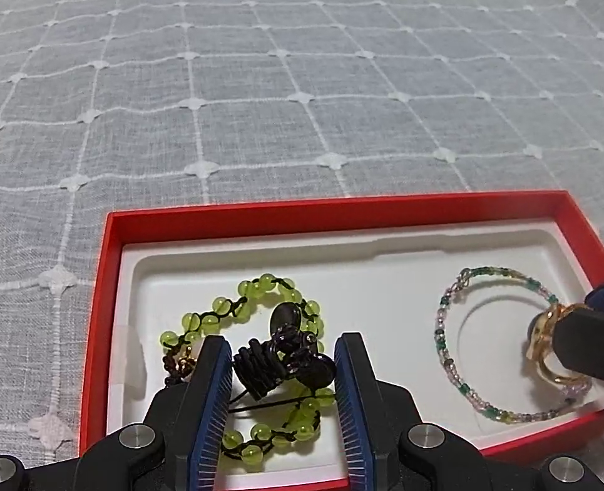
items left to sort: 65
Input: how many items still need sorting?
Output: There are 65 items left to sort.
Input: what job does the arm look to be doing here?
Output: picking up or placing jewelry
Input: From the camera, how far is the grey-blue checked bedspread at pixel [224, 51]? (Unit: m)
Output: 0.351 meters
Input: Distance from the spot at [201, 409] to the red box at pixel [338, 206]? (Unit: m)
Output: 0.097 meters
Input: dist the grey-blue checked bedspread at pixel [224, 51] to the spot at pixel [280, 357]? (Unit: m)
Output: 0.302 meters
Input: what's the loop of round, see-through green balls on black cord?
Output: a beaded bracelet
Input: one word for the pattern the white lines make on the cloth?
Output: grid
